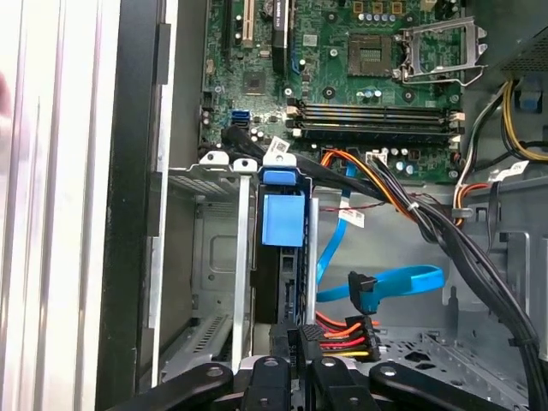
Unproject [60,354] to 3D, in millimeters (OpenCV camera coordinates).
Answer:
(-211, 144, 334)

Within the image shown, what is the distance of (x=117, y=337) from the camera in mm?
158

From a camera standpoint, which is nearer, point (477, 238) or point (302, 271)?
point (302, 271)

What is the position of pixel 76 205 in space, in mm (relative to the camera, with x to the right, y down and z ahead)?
(-197, -4, 341)

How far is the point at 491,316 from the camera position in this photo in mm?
267

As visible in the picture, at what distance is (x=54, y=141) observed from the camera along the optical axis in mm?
345

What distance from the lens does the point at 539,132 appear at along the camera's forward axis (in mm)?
325

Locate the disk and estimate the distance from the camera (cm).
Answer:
[282,222], 17.5 cm

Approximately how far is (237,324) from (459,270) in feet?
0.479

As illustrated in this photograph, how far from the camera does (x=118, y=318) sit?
0.159 metres

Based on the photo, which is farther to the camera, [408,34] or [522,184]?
[408,34]

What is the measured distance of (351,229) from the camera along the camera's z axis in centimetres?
33.3

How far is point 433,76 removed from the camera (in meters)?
0.317

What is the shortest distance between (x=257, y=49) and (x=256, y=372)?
0.981ft

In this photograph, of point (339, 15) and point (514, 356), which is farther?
point (339, 15)

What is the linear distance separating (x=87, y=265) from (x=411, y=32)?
0.387 meters

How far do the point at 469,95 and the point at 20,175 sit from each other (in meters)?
0.456

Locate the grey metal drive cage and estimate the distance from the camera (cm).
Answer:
(214, 257), 33.0 cm

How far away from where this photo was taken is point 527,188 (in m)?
0.226
